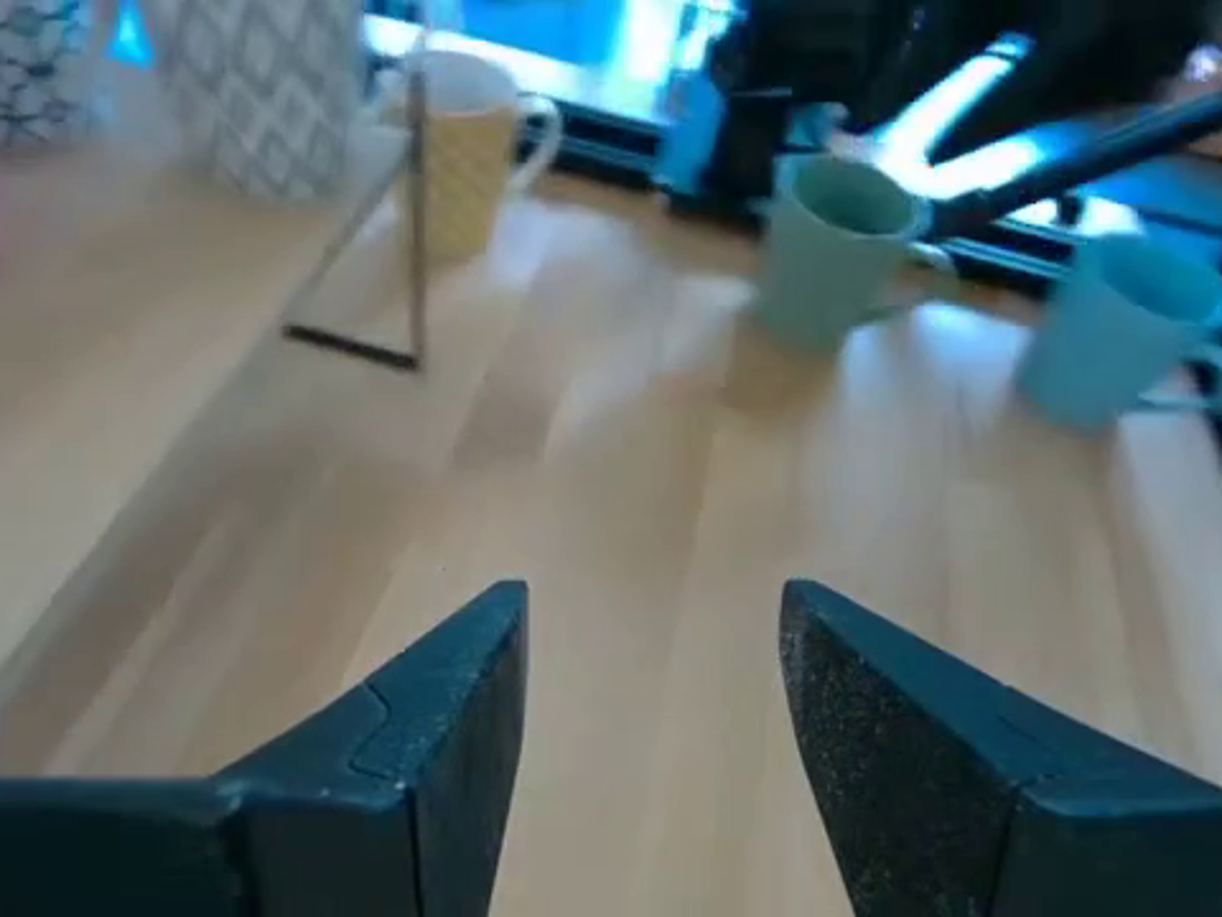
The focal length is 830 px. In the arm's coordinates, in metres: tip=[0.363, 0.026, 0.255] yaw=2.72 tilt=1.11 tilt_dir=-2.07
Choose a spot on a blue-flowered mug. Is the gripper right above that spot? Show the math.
Blue-flowered mug: pixel (21, 42)
Where the gripper would land: below the image
Gap right in the image: about -0.211 m
Gap up in the image: about 0.264 m
Image right, in the arm's axes = (cos(yaw), sin(yaw)) = (cos(2.72), sin(2.72)) = (-0.912, 0.409)
Image up, in the arm's axes = (-sin(yaw), cos(yaw)) = (-0.409, -0.912)
Move = gap right * image right + gap up * image up = -0.211 * (-0.912, 0.409) + 0.264 * (-0.409, -0.912) = (0.084, -0.327) m
New position = tip + move = (0.363, 0.026) + (0.084, -0.327) = (0.447, -0.301) m
Length of the move = sqrt(0.084^2 + (-0.327)^2) = 0.338 m
Lined up (within 0.02 m)? 0.338 >= 0.02, so no
